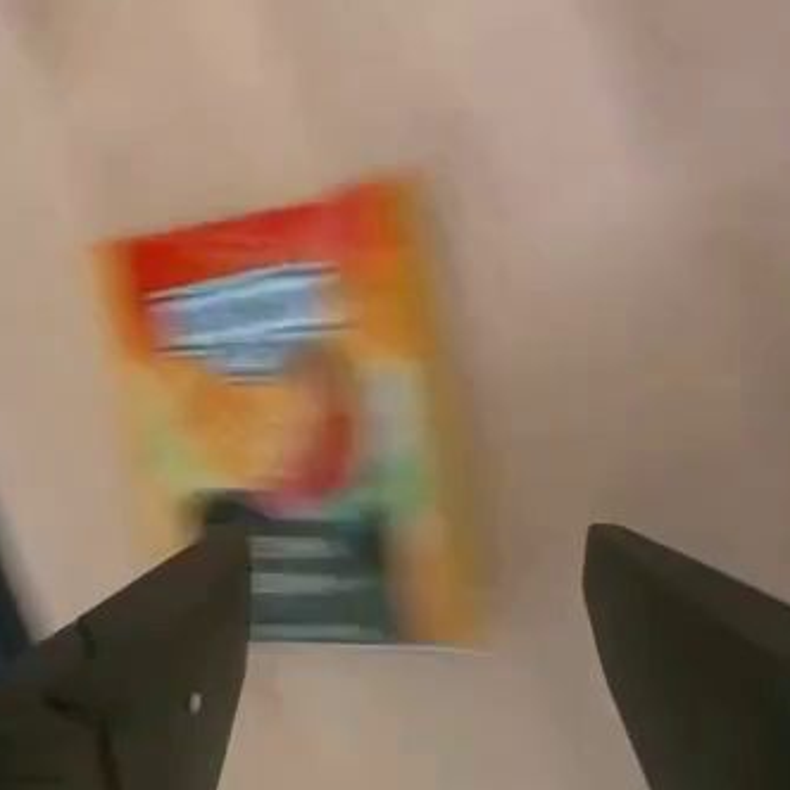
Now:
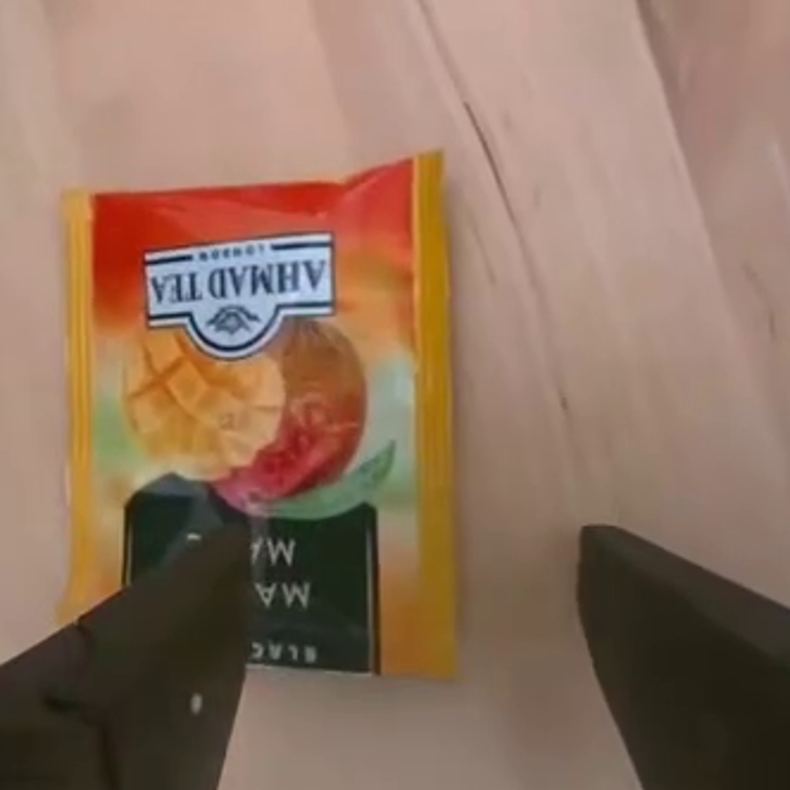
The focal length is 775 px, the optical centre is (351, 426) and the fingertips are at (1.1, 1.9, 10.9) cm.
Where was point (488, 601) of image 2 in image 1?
[509, 582]
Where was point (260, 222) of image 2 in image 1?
[254, 257]
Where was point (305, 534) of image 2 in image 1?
[330, 532]
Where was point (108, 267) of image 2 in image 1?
[124, 308]
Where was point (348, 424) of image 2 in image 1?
[358, 435]
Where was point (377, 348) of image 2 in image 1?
[378, 365]
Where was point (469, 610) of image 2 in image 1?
[492, 591]
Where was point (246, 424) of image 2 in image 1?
[263, 439]
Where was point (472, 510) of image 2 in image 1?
[481, 500]
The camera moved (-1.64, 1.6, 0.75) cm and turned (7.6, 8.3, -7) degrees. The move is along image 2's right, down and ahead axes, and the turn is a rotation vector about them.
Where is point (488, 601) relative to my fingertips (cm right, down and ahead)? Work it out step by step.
Match in image 1: (509, 582)
Lens distortion: small
Corrected for the turn = (509, 582) rotated by (-7.6, -8.3, 7) degrees = (372, 701)
Parallax in x = 372 - 488 = -116 px
Pixels from centre = 372 - 351 = 21 px
Depth = (focal length × move right - pixels from centre × move ahead) / parallax = (775 × (-1.64) - 21 × 0.75) / (-116) = (-1271 - 15.75) / (-116) = -1286.75 / (-116) = 11.1 cm
Right of the camera = (x - centre x) × depth / focal length = (488 - 351) × 11.1 / 775 = 2.0 cm
Down from the camera = (y - centre y) × depth / focal length = (601 - 426) × 11.1 / 775 = 2.5 cm
From the fingertips = (right, down, depth) - fingertips = (2.0, 2.5, 11.1) - (1.1, 1.9, 10.9) = (0.9, 0.6, 0.2) cm
Would closing now pinch that exact spot? yes
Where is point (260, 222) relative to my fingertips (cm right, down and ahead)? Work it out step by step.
Match in image 1: (254, 257)
Lens distortion: small
Corrected for the turn = (254, 257) rotated by (-7.6, -8.3, 7) degrees = (156, 342)
Parallax in y = 342 - 222 = 120 px
Pixels from centre = 342 - 426 = -84 px
Depth = (focal length × move down - pixels from centre × move ahead) / parallax = (775 × 1.6 - (-84) × 0.75) / 120 = (1240 - (-63)) / 120 = 1303 / 120 = 10.9 cm
Right of the camera = (x - centre x) × depth / focal length = (260 - 351) × 10.9 / 775 = -1.3 cm
Down from the camera = (y - centre y) × depth / focal length = (222 - 426) × 10.9 / 775 = -2.9 cm
From the fingertips = (right, down, depth) - fingertips = (-1.3, -2.9, 10.9) - (1.1, 1.9, 10.9) = (-2.4, -4.8, 0.0) cm
Would closing now pinch that exact spot? no
